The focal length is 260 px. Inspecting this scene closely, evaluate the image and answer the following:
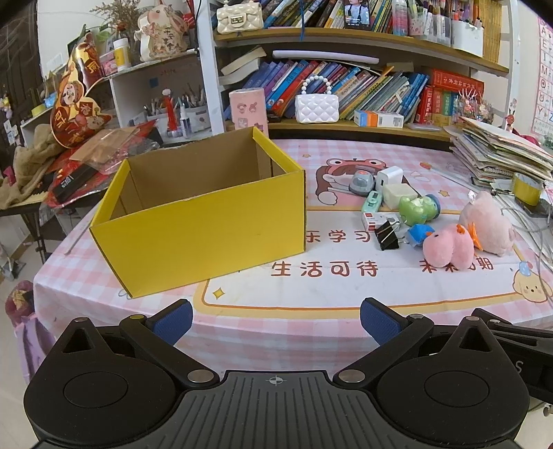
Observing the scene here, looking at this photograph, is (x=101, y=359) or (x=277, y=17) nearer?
(x=101, y=359)

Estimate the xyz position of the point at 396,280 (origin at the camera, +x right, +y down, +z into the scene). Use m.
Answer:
(0.148, 0.052, 0.295)

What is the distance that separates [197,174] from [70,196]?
1.447 feet

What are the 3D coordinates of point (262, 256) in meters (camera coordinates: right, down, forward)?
(-0.019, 0.022, 0.323)

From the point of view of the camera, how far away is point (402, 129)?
66.2 centimetres

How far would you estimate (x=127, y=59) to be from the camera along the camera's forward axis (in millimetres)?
628

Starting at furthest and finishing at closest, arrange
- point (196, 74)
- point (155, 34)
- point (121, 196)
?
point (196, 74) → point (155, 34) → point (121, 196)

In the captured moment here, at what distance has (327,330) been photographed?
0.254 metres

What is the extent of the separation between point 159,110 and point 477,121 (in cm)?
107.4

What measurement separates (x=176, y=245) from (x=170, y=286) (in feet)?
0.223

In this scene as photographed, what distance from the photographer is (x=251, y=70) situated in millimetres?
628

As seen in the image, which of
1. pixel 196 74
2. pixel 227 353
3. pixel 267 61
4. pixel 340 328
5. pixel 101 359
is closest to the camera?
pixel 101 359

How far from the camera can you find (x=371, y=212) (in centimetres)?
38.0

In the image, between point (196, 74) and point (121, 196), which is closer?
point (121, 196)

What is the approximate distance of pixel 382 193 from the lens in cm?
42.6

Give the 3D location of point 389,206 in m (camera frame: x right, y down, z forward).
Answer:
(0.191, -0.055, 0.411)

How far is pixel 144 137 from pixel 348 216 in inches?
26.36

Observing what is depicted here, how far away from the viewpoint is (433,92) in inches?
25.74

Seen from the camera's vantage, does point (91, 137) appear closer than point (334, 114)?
No

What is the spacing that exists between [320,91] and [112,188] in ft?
2.104

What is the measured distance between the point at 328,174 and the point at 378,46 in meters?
0.533

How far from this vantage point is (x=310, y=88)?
672 millimetres

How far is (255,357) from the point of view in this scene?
0.921 feet
